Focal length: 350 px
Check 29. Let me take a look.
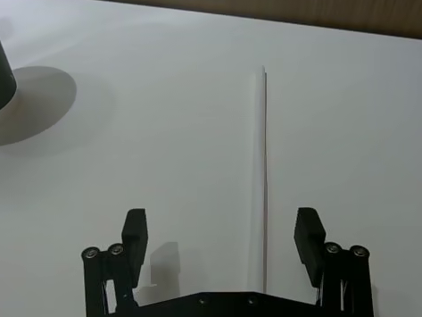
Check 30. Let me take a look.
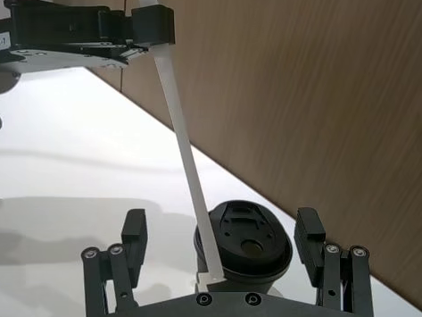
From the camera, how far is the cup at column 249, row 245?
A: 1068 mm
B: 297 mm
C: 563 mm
B: 297 mm
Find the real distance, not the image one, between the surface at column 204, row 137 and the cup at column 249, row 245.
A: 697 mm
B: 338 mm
B: 338 mm
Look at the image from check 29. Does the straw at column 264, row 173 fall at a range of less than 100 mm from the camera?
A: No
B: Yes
A: No
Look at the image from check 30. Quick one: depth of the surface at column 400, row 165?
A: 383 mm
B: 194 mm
A: 383 mm
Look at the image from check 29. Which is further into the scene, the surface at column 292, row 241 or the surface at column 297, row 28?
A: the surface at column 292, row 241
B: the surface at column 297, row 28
B: the surface at column 297, row 28
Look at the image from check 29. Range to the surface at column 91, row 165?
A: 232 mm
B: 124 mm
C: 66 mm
A: 232 mm
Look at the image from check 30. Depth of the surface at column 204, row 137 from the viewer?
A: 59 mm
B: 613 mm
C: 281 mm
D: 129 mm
B: 613 mm
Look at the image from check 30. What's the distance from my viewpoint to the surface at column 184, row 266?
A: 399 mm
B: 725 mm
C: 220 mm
A: 399 mm
